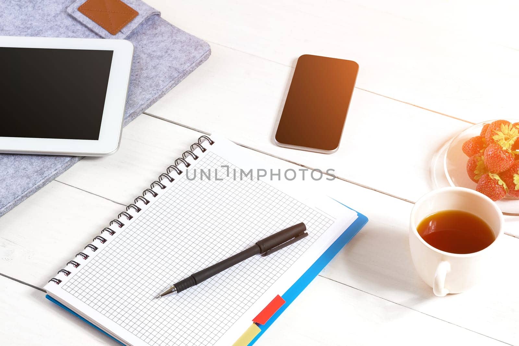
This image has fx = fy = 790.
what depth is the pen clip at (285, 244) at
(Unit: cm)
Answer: Roughly 68.8cm from the viewpoint.
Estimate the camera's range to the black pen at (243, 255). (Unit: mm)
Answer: It's about 677mm away.
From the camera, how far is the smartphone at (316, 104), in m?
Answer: I'd say 0.794m.
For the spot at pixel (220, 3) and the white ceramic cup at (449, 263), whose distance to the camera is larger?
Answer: The spot at pixel (220, 3), by depth.
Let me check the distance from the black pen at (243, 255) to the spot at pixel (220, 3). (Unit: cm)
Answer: roughly 35.4cm
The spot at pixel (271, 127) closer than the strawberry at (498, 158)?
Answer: no
